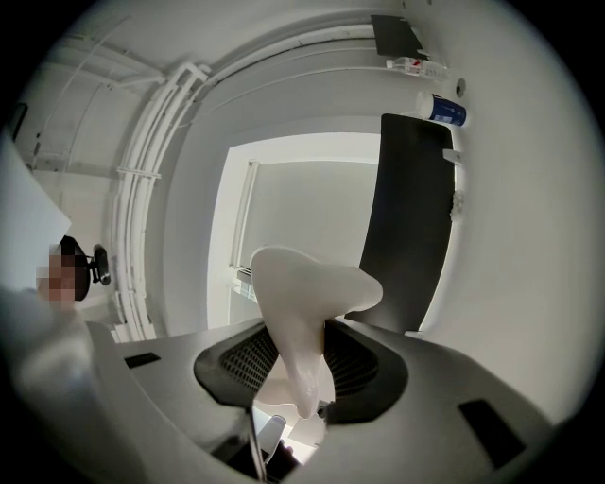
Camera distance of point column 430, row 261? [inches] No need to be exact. Around 12in.
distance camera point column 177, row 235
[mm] Around 930mm.
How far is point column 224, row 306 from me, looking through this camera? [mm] Around 865mm.
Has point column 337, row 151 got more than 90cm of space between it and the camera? No.
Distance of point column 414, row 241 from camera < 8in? No.
